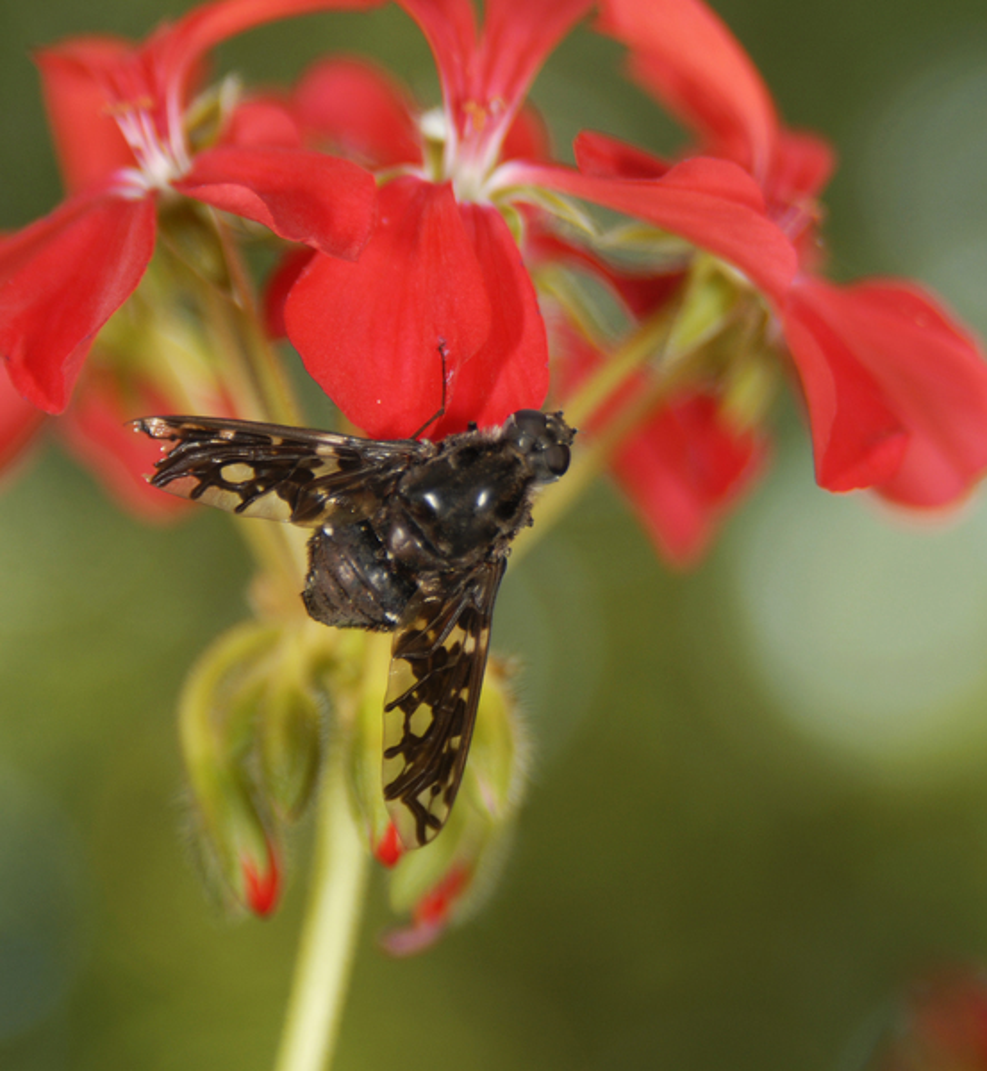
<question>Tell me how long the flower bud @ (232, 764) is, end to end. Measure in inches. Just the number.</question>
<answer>0.4</answer>
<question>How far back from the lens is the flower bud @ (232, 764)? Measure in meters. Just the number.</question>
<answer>0.060</answer>
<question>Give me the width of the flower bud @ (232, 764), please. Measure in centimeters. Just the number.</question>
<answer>0.4</answer>
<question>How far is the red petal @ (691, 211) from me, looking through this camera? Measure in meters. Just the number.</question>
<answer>0.057</answer>
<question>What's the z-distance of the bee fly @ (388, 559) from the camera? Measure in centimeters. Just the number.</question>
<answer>6.3</answer>
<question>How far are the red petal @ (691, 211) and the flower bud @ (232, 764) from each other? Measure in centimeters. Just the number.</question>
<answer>2.6</answer>
